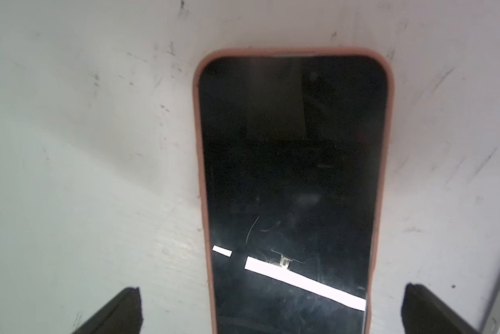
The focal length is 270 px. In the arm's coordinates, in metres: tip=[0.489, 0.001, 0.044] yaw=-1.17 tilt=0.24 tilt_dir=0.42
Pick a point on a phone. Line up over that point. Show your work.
Phone: pixel (293, 110)
Going straight down, the gripper lands at: (275, 257)
Offset right in the picture: about 0.007 m
Offset up in the picture: about 0.061 m
Picture right, in the arm's axes = (cos(yaw), sin(yaw)) = (cos(-1.17), sin(-1.17)) = (0.390, -0.921)
Picture up, in the arm's axes = (-sin(yaw), cos(yaw)) = (0.921, 0.390)
Move = offset right * picture right + offset up * picture up = 0.007 * (0.390, -0.921) + 0.061 * (0.921, 0.390) = (0.059, 0.017) m
Target = tip + move = (0.489, 0.001) + (0.059, 0.017) = (0.548, 0.018) m
Distance to move = sqrt(0.059^2 + 0.017^2) = 0.061 m
Lined up to begin with (within 0.02 m)? 0.061 >= 0.02, so no
